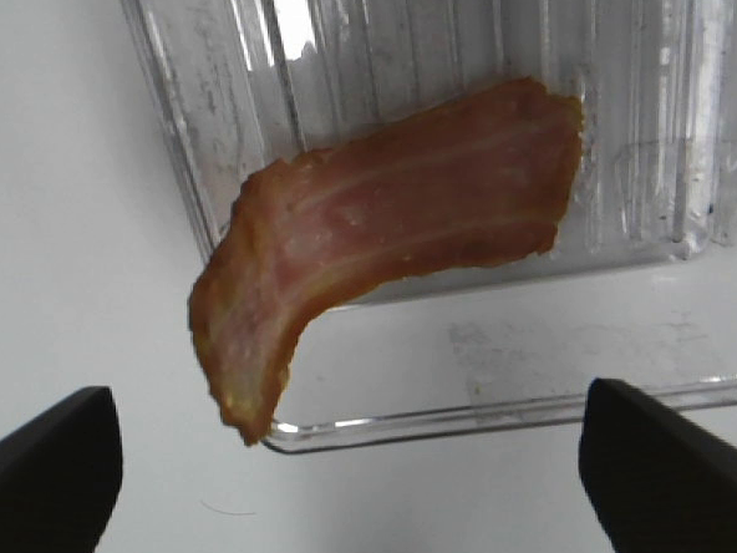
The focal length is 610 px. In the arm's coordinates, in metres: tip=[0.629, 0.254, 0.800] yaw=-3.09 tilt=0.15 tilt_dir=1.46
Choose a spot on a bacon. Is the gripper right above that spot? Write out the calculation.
Bacon: at (390, 232)
Spot straight below the gripper: (352, 279)
Offset right in the picture: about 0.010 m
Offset up in the picture: about 0.013 m
Picture right, in the arm's axes = (cos(yaw), sin(yaw)) = (cos(-3.09), sin(-3.09)) = (-0.999, -0.052)
Picture up, in the arm's axes = (-sin(yaw), cos(yaw)) = (0.052, -0.999)
Move = offset right * picture right + offset up * picture up = 0.010 * (-0.999, -0.052) + 0.013 * (0.052, -0.999) = (-0.009, -0.014) m
Target = tip + move = (0.629, 0.254) + (-0.009, -0.014) = (0.620, 0.240) m
Length of the move = sqrt((-0.009)^2 + (-0.014)^2) = 0.017 m
Lined up (within 0.02 m)? 0.017 < 0.02, so yes
